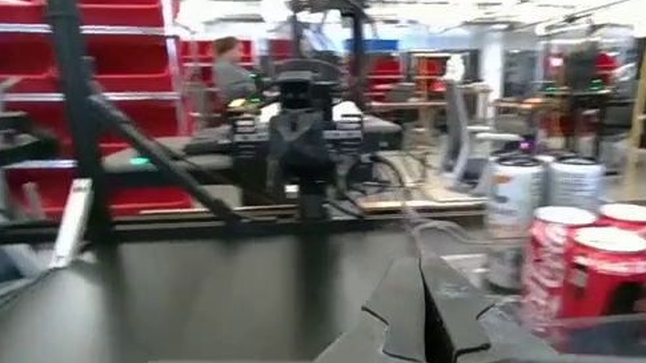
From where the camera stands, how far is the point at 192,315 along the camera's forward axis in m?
0.49

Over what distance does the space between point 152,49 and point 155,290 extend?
2053 mm

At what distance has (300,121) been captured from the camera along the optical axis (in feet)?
1.92

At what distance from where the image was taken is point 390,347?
0.200ft

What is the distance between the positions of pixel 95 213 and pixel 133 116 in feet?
5.78

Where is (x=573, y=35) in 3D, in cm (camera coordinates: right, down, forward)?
(281.2, -165.1, 467.8)

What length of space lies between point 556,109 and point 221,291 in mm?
4698

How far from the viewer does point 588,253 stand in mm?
318

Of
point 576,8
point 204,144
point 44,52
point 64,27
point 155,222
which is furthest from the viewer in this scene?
point 576,8

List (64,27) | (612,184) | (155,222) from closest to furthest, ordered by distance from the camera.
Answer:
(64,27) → (155,222) → (612,184)

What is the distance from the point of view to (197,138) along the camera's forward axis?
1322mm

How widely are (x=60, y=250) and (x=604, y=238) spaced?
69.7 centimetres

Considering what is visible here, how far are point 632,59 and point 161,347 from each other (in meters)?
5.40

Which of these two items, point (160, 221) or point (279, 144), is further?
point (160, 221)

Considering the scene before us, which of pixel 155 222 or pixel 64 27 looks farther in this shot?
pixel 155 222

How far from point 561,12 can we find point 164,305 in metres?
5.46

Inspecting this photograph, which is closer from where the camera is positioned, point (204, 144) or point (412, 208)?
point (412, 208)

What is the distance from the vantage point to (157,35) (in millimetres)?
2259

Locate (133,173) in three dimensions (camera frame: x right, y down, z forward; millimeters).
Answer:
(-441, -17, 1067)

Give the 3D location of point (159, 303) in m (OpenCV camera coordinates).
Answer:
(-0.190, 0.144, 0.520)

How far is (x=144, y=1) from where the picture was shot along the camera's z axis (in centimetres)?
225.7

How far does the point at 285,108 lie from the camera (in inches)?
23.99

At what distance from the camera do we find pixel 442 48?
203.93 inches
